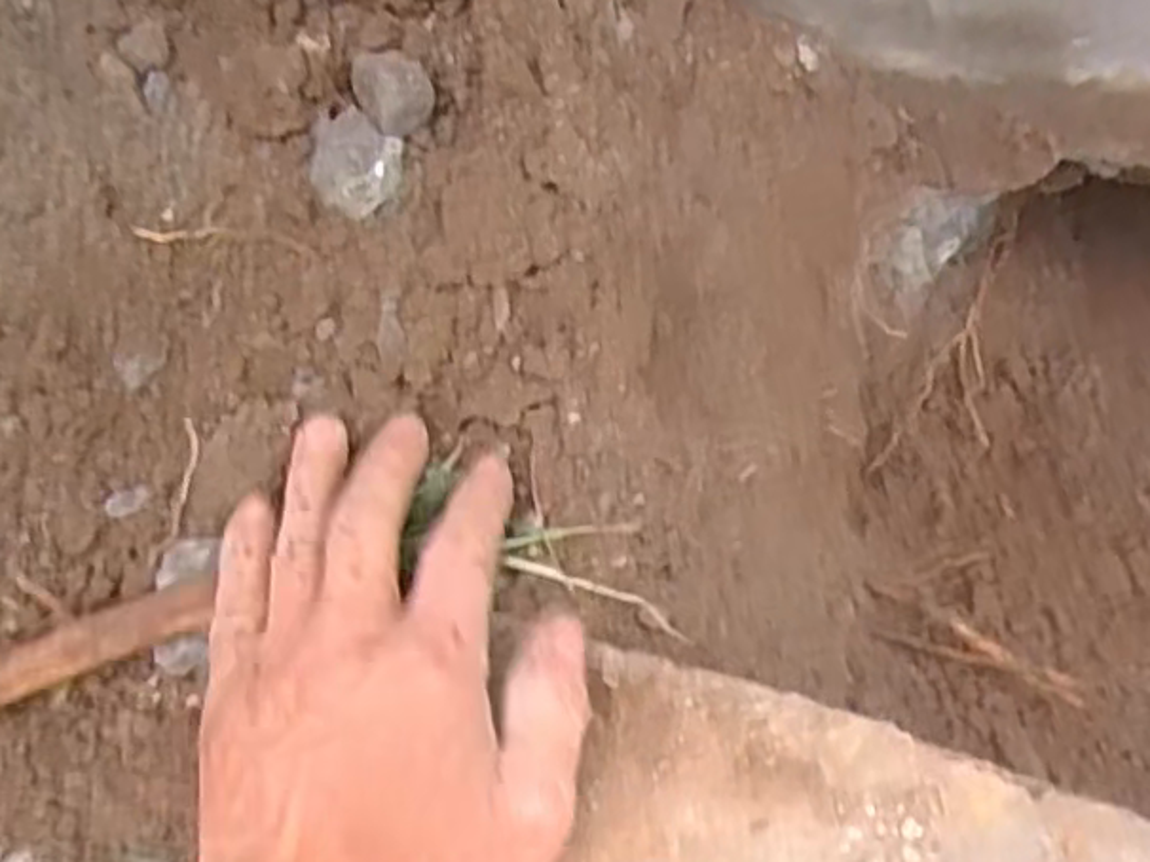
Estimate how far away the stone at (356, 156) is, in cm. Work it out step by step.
Edge pixels: (354, 107), (355, 220)
True span: about 4.1 cm
Apparent span = sqrt((355 - 354)^2 + (220 - 107)^2) = 113 px
Focal length: about 1170 px
Distance = focal length * true span / apparent span = 1170 * 4.1 / 113 = 42.5 cm
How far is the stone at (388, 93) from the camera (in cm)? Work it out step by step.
Edge pixels: (393, 50), (393, 136)
True span: about 3.1 cm
Apparent span = 136 - 50 = 86 px
Distance = focal length * true span / apparent span = 1170 * 3.1 / 86 = 42.2 cm
